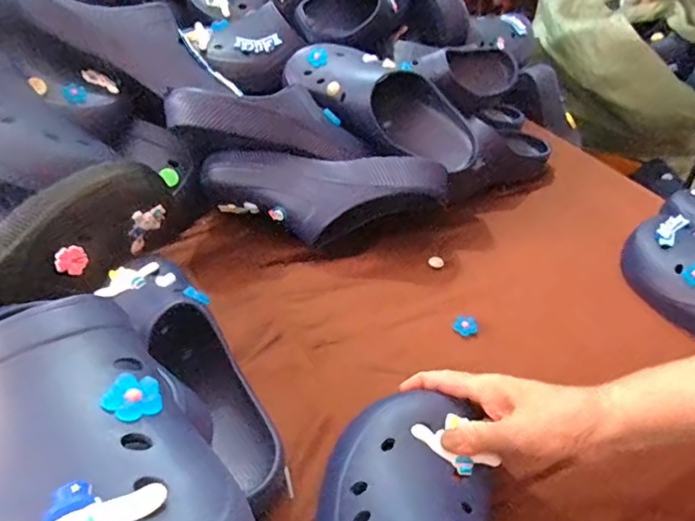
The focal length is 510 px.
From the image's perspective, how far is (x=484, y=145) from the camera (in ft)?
2.407

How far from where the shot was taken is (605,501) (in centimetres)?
41.3

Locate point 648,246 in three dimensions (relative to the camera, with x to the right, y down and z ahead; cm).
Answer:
(35.8, -1.7, 61.7)

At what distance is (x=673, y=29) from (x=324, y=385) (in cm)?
127.6

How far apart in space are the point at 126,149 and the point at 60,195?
177 millimetres

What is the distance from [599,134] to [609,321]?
2.537 ft

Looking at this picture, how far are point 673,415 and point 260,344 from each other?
0.340 meters

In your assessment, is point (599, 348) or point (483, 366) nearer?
point (483, 366)

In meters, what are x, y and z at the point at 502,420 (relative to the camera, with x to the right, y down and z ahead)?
(0.106, 0.110, 0.354)

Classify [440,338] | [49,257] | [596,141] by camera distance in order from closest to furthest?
[49,257] → [440,338] → [596,141]

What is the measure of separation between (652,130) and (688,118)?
89mm

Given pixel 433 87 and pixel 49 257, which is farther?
pixel 433 87

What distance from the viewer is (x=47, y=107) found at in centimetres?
53.5

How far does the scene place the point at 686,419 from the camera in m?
0.317

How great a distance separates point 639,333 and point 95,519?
2.120 feet

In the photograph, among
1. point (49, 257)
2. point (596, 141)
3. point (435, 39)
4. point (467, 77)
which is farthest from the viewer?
point (596, 141)

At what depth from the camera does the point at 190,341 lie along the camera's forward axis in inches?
18.44

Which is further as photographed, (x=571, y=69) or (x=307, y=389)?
(x=571, y=69)

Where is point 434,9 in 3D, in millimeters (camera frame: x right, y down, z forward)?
(144, -420, 861)

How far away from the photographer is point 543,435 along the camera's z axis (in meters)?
0.342

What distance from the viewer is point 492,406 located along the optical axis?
0.364 metres

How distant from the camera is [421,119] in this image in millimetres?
664

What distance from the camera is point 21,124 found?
0.503 m
